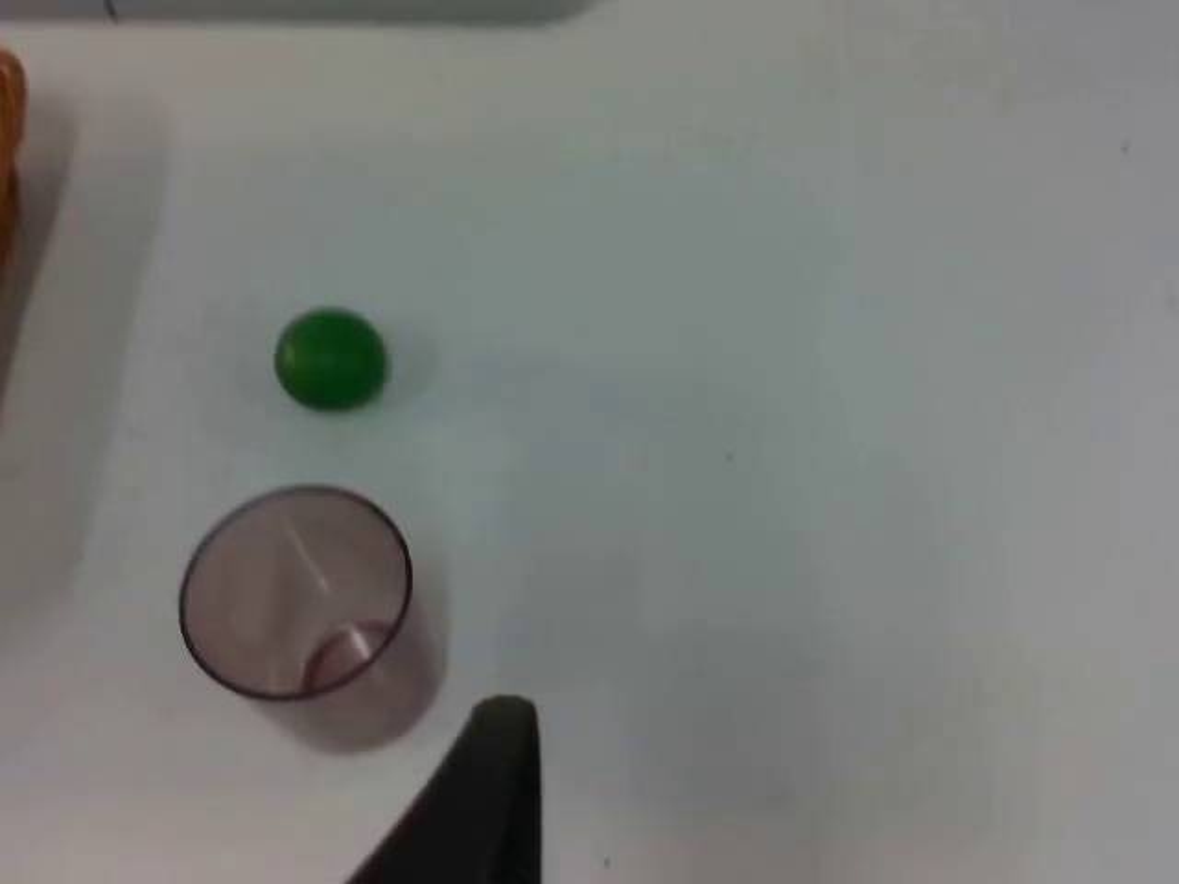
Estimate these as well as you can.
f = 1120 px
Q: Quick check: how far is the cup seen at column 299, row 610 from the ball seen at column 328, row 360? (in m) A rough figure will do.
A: It comes to 0.11 meters.
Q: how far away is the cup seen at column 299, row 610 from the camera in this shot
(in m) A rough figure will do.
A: Depth: 0.41 meters.
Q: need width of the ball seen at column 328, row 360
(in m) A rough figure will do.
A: Just about 0.05 meters.
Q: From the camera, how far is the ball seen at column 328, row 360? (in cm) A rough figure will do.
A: It's roughly 46 centimeters from the lens.
